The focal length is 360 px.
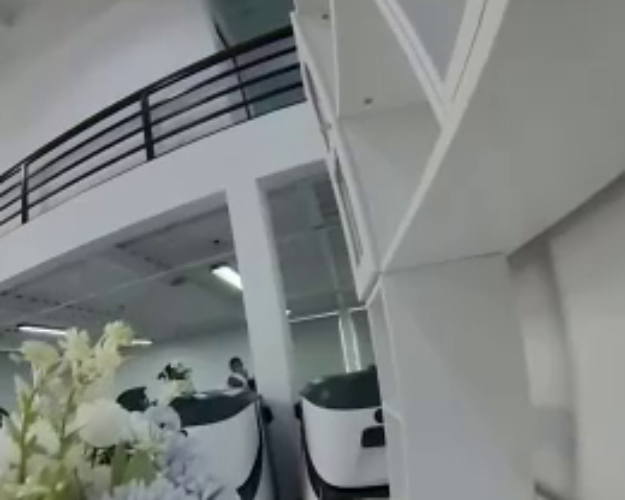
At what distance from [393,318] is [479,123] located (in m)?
0.405

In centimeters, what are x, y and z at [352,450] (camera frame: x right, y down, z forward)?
(17.2, 67.4, 116.7)

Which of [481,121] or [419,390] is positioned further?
[419,390]

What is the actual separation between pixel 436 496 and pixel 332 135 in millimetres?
689

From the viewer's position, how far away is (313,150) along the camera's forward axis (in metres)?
2.227

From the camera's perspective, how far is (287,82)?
103.77 inches

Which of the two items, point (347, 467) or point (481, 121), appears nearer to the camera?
point (481, 121)

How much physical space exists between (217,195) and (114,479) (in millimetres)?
2269

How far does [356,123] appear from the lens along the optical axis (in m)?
0.732

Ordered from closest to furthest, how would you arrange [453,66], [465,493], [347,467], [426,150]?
[453,66]
[465,493]
[426,150]
[347,467]

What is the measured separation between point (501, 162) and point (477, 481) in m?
0.499

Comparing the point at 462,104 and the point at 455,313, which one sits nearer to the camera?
the point at 462,104

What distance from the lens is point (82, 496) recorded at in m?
0.105

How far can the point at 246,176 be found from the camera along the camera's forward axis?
2.250m

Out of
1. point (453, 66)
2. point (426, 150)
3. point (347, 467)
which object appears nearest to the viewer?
point (453, 66)

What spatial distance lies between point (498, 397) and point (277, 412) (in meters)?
1.453

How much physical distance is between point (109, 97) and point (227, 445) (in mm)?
2953

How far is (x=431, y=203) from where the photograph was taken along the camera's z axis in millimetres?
398

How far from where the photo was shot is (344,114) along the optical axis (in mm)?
733

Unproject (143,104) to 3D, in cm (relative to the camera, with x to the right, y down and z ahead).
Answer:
(-124.6, -122.3, 272.9)

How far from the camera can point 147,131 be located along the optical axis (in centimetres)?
267.0

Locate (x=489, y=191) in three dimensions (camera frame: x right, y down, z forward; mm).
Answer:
(179, -64, 389)

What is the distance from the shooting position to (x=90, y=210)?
2.411 metres
